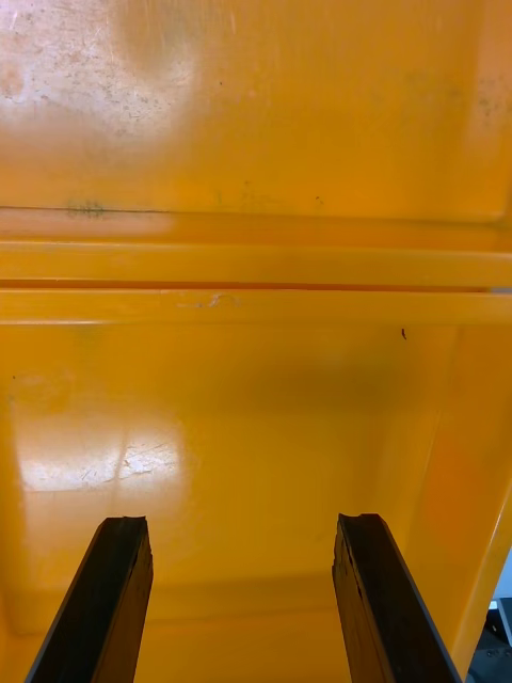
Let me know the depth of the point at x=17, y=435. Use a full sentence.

The depth of the point at x=17, y=435 is 9.8 inches.

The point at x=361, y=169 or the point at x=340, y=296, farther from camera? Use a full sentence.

Between the point at x=361, y=169 and the point at x=340, y=296, the one lying at greater depth is the point at x=361, y=169.

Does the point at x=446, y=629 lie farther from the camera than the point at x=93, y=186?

yes

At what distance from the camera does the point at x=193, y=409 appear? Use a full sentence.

The scene depth at the point at x=193, y=409 is 10.1 inches.

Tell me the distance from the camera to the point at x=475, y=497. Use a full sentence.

Along the camera's viewing axis, the point at x=475, y=497 is 9.8 inches out.

